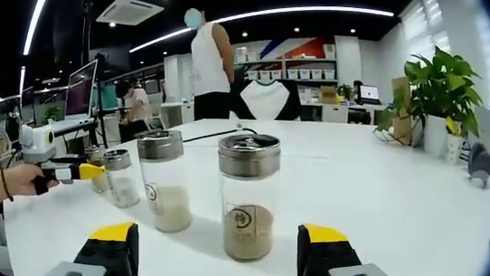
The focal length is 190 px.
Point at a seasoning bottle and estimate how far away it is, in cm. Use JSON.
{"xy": [249, 158], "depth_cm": 14.2}
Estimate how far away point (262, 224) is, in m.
0.16
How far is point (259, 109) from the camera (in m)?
1.18
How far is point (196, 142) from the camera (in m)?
0.67
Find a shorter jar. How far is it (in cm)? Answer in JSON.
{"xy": [117, 159], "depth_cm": 25.5}
